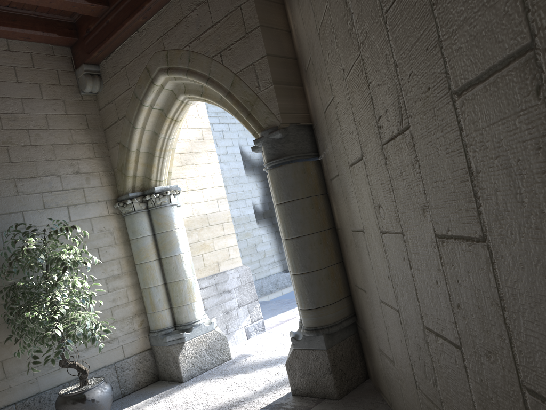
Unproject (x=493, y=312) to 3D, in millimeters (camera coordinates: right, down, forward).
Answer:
(531, 206, 1137)

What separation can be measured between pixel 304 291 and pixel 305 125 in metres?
1.08

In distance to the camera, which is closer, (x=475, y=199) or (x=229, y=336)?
(x=475, y=199)

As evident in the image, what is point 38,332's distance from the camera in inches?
131

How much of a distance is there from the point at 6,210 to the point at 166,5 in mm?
2004

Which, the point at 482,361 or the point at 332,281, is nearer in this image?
the point at 482,361

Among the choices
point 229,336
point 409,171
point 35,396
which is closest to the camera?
point 409,171

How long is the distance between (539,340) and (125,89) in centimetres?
385

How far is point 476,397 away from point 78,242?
3000mm

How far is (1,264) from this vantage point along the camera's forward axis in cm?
362

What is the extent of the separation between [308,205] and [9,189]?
244 centimetres

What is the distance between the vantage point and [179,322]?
4.31 meters

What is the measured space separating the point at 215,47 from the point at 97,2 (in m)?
1.21

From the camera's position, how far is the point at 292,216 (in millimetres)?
2985

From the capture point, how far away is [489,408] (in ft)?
4.25

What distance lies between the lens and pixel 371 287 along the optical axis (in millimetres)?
2466

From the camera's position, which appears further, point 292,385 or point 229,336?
point 229,336

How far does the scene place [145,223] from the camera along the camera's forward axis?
170 inches

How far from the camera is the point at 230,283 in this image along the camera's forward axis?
203 inches

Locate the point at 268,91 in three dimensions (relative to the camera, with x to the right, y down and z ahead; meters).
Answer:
(-0.03, -0.86, 2.98)

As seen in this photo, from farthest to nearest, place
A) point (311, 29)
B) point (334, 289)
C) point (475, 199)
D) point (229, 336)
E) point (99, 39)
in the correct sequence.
point (229, 336) → point (99, 39) → point (334, 289) → point (311, 29) → point (475, 199)

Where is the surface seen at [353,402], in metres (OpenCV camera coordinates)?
(0.49, 1.07, 2.89)

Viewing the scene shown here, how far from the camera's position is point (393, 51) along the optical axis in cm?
139
